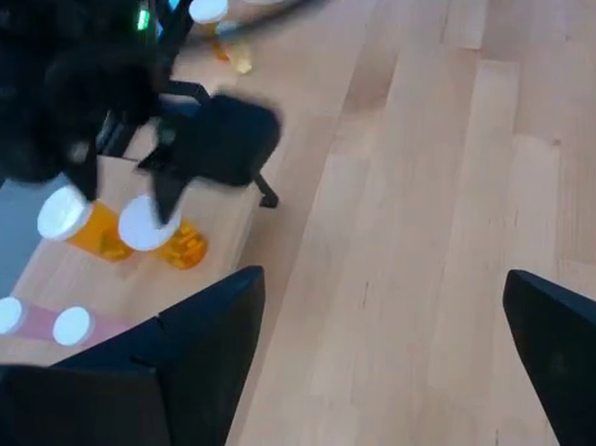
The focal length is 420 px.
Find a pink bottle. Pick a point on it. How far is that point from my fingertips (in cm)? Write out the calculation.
Where the fingertips would meet: at (386, 290), depth ≈ 11.0 cm
Pink bottle: at (16, 317), depth ≈ 30.0 cm
Forward = object depth - fingertip depth = 30.0 - 11.0 = 19.0 cm
Right of the fingertips ≈ -25.2 cm
Down from the fingertips ≈ 5.4 cm
Straight-line distance = sqrt(forward^2 + right^2 + down^2) = sqrt(19.0^2 + (-25.2)^2 + 5.4^2) = 32.0 cm
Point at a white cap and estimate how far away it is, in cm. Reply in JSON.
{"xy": [65, 213], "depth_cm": 32.3}
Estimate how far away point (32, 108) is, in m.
0.162
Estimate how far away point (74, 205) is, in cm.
32.5
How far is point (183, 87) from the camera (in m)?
0.270
